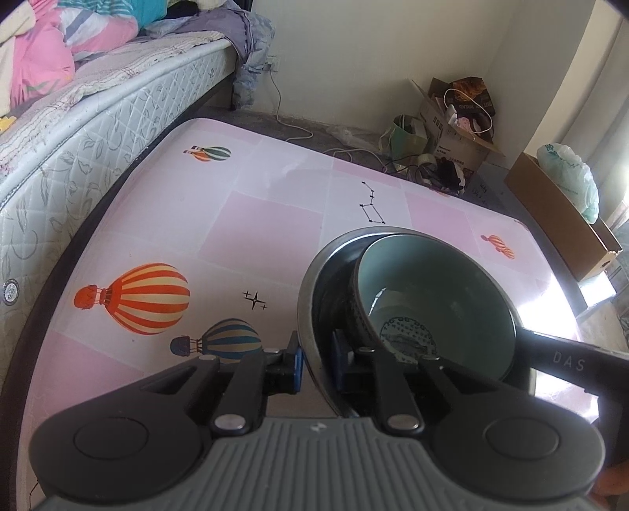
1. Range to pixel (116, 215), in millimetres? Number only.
231
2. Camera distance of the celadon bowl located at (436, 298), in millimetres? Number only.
200
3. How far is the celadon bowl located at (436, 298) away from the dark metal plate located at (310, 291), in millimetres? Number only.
100
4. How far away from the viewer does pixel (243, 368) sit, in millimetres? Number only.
85
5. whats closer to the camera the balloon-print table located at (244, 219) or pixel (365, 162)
balloon-print table located at (244, 219)
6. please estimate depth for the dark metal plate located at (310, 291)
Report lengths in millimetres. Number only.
159
